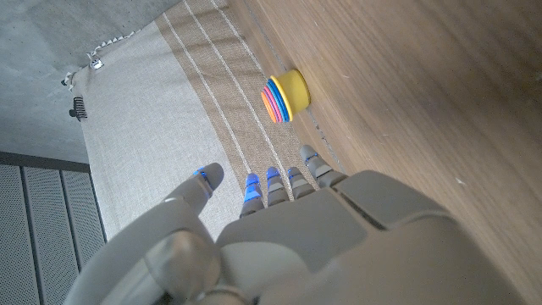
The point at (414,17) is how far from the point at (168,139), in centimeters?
80.1 centimeters

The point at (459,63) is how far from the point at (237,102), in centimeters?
68.9 centimeters

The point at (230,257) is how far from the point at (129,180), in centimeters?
87.6 centimeters

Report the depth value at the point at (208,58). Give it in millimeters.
793 millimeters

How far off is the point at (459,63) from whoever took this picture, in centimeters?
9.4 centimeters

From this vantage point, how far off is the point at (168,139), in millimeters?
753 millimeters

